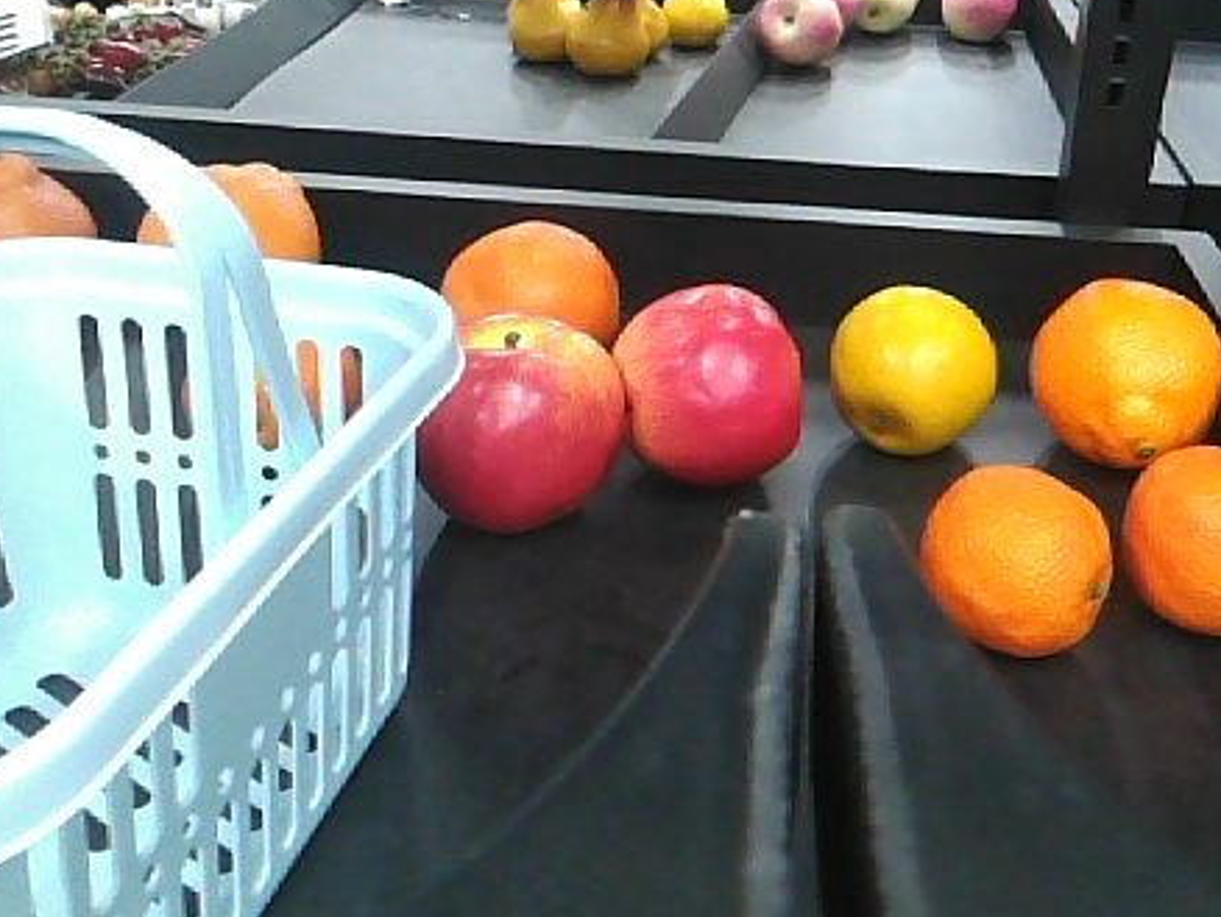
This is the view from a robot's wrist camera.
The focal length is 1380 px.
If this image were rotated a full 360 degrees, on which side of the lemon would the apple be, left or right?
left
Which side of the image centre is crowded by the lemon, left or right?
right
